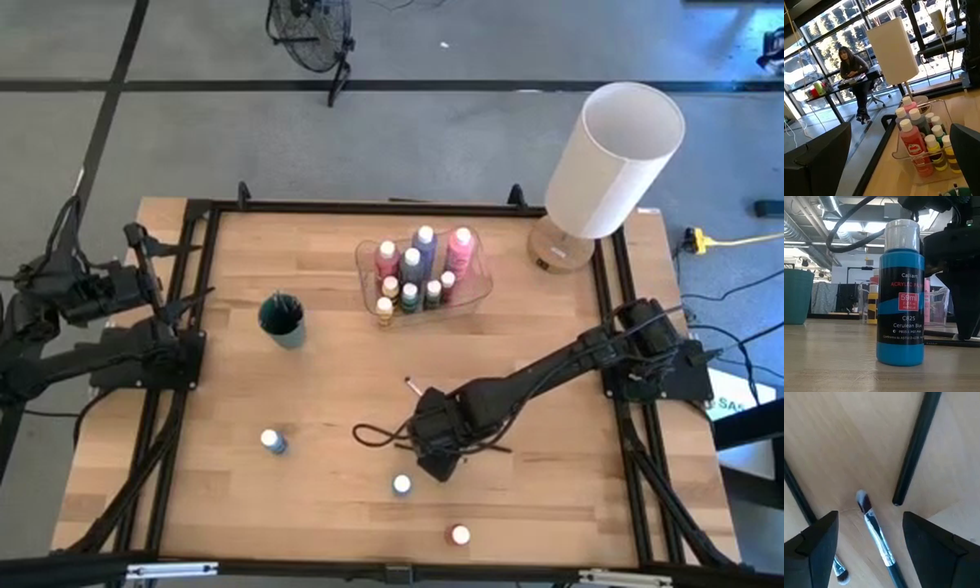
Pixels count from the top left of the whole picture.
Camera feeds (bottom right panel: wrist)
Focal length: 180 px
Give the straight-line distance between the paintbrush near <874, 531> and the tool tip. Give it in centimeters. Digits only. 1.1
